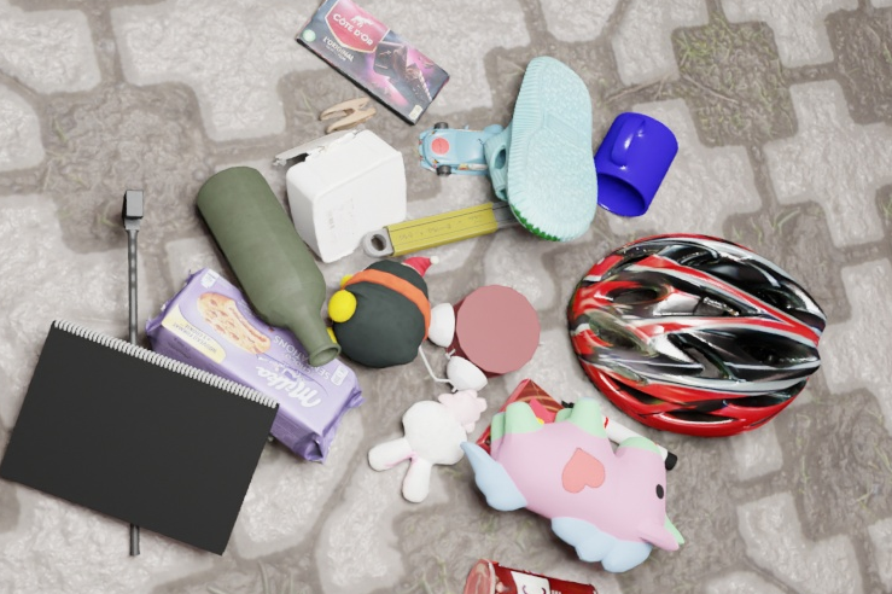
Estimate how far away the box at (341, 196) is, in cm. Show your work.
Opposite edges: (289, 212), (404, 167)
Actual size: about 12.3 cm
Size in pixels = sqrt((404 - 289)^2 + (212 - 167)^2) = 123 px
Focal length: about 1110 px
Depth = focal length * actual size / size in pixels = 1110 * 12.3 / 123 = 111.0 cm
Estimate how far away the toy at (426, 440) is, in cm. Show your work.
Opposite edges: (485, 400), (400, 491)
Actual size: about 12.4 cm
Size in pixels = sqrt((485 - 400)^2 + (491 - 400)^2) = 125 px
Depth = focal length * actual size / size in pixels = 1110 * 12.4 / 125 = 110.1 cm
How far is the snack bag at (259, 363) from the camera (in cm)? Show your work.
Opposite edges: (169, 300), (339, 425)
Actual size: about 19.6 cm
Size in pixels = sqrt((339 - 169)^2 + (425 - 300)^2) = 211 px
Depth = focal length * actual size / size in pixels = 1110 * 19.6 / 211 = 103.1 cm
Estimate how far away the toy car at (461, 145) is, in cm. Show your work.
Opposite edges: (422, 132), (496, 135)
Actual size: about 7.9 cm
Size in pixels = sqrt((496 - 422)^2 + (135 - 132)^2) = 74 px
Depth = focal length * actual size / size in pixels = 1110 * 7.9 / 74 = 118.5 cm
